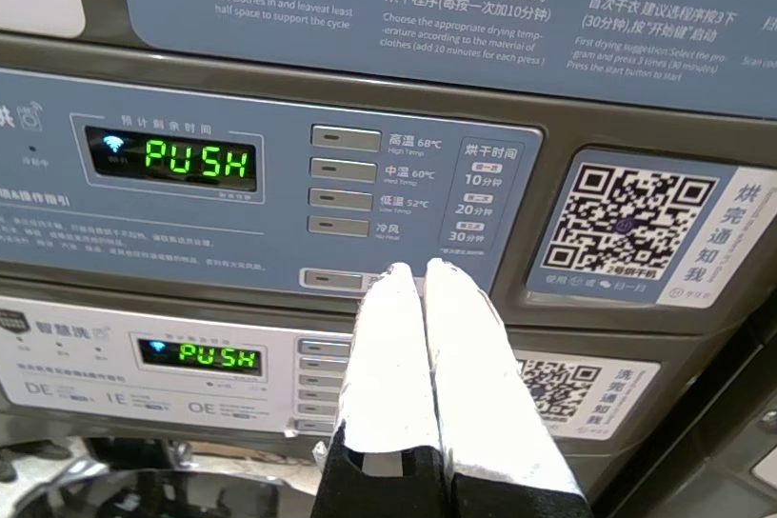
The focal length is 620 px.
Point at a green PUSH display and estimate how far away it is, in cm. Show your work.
Location: (194, 159)
Edges: (87, 150), (258, 169)
Size in pixels = √((258 − 87)² + (169 − 150)²) = 172 px
Real size ≈ 7.1 cm
Depth = focal length × real size ÷ size in pixels = 620 × 7.1 ÷ 172 = 25.6 cm
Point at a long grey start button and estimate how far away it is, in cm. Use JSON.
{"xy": [334, 280], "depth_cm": 30.7}
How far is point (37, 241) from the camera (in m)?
0.296
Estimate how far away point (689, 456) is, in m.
0.468
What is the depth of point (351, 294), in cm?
31.4
